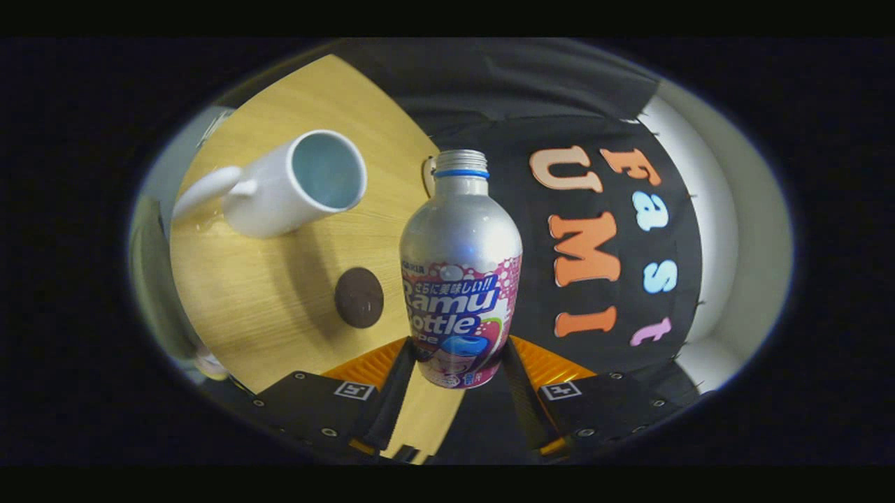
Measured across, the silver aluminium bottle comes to 5.7 cm.
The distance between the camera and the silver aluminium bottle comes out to 9.3 cm.
